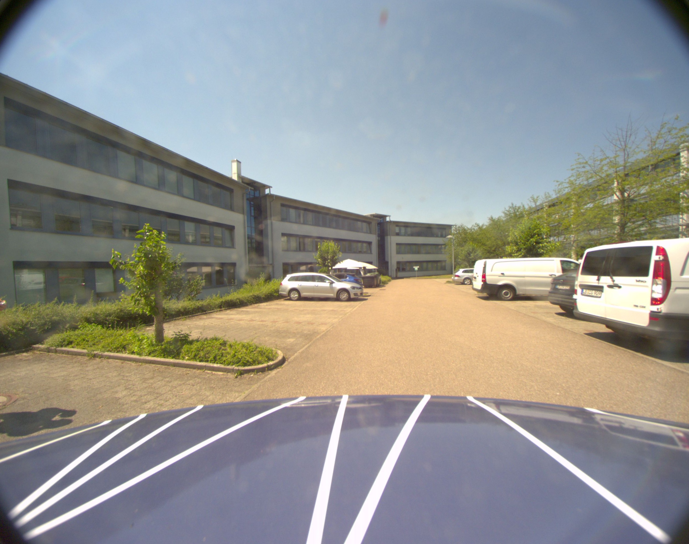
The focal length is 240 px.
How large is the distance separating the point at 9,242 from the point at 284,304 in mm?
10745

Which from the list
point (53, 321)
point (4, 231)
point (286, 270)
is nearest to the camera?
point (53, 321)

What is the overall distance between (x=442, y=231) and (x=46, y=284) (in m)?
54.0

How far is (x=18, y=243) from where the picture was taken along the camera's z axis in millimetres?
9658

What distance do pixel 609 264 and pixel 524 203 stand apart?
28052mm

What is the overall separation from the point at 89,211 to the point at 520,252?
21.9 meters

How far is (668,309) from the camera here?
341cm

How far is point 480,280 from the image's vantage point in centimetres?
1103

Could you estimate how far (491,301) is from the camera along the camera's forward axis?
37.8 ft

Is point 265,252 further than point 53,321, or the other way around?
point 265,252

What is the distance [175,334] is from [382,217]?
129 feet

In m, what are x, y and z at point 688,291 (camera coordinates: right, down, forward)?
(4.83, 0.23, 3.41)

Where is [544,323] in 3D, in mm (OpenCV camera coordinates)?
(5638, 1395, 6877)

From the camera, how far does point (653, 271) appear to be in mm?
3596

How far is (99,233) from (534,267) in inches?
815

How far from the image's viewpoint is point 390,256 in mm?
42156

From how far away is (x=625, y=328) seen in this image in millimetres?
4057

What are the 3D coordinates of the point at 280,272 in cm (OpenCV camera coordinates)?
(-704, -25, 2600)

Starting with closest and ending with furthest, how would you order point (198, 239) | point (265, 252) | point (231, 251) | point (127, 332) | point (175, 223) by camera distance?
point (127, 332), point (175, 223), point (198, 239), point (231, 251), point (265, 252)

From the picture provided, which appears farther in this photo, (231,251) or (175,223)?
(231,251)

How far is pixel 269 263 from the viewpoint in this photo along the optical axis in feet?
82.6

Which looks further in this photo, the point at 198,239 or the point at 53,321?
the point at 198,239

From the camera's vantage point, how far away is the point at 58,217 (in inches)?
431
